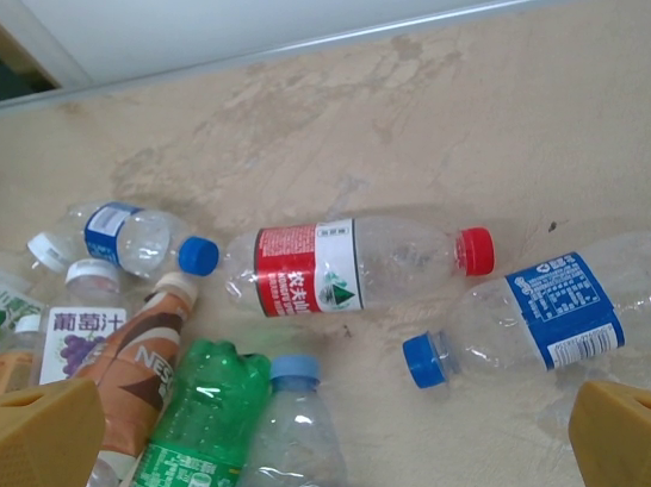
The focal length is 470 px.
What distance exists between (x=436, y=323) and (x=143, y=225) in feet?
0.80

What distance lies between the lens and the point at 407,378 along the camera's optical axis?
1.004ft

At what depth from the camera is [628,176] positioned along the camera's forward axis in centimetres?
32.6

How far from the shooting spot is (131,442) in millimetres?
266

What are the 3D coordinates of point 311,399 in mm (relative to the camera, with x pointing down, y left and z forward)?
(96, 8, 292)

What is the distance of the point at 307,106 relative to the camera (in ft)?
1.57

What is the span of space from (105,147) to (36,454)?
0.55 metres

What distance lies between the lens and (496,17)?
0.46 m

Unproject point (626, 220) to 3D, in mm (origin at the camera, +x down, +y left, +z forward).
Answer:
(-15, -203, 311)

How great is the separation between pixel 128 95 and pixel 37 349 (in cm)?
37.9

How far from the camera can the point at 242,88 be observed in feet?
1.73

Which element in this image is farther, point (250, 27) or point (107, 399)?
point (250, 27)

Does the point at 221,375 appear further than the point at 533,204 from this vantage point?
No

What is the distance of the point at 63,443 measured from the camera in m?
0.09

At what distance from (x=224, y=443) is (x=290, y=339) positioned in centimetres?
9.1

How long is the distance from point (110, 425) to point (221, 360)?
0.229 ft

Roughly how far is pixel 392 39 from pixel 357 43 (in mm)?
40

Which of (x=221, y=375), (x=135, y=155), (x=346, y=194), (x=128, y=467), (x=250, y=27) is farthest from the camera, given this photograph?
(x=250, y=27)

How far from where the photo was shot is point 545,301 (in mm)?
250

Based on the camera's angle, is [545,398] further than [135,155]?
No

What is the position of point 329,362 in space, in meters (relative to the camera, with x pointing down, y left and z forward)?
(0.083, -0.003, 0.329)

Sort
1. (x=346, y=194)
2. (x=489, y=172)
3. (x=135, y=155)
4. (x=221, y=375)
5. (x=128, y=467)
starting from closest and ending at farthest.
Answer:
(x=128, y=467) → (x=221, y=375) → (x=489, y=172) → (x=346, y=194) → (x=135, y=155)

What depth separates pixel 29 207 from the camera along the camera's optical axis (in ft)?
1.78
